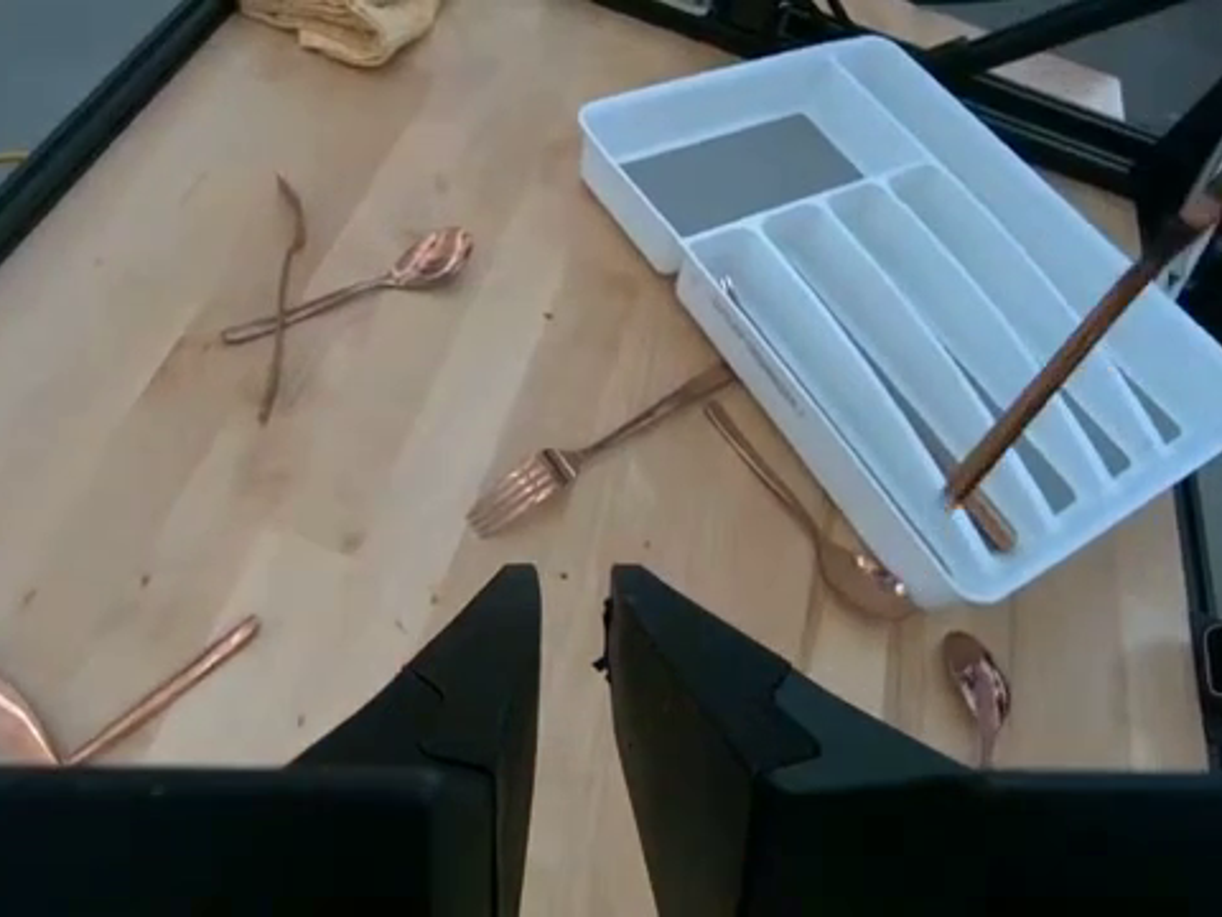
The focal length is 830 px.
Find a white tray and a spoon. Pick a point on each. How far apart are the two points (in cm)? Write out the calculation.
White tray: at (793, 174), depth: about 61.1 cm
Spoon: at (431, 263), depth: about 50.4 cm
Difference across the image: about 27.6 cm
Depth difference = 61.1 - 50.4 = 10.7 cm
Distance = sqrt(difference across the image^2 + depth difference^2) = sqrt(27.6^2 + 10.7^2) = 29.6 cm
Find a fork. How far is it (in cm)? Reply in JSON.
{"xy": [543, 475], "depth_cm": 45.8}
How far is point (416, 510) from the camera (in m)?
0.435
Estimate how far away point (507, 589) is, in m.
0.097
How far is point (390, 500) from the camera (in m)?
0.435
